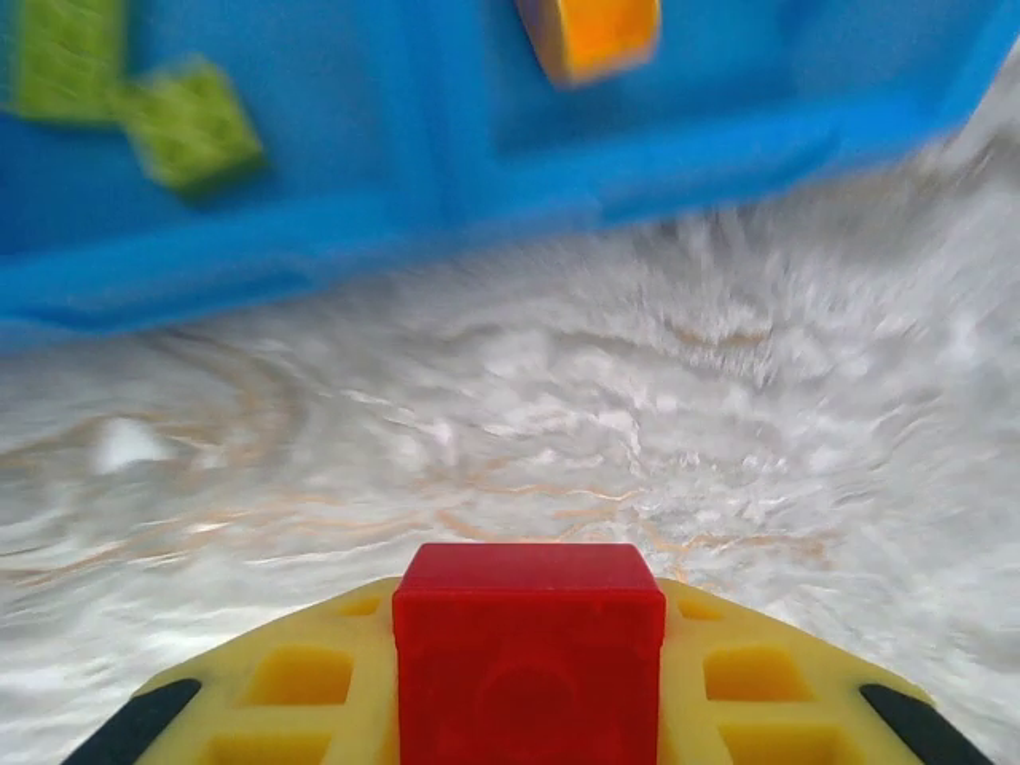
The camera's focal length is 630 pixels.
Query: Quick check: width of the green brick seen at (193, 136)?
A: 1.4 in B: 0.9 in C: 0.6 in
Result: A
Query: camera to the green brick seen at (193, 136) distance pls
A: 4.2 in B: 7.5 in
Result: B
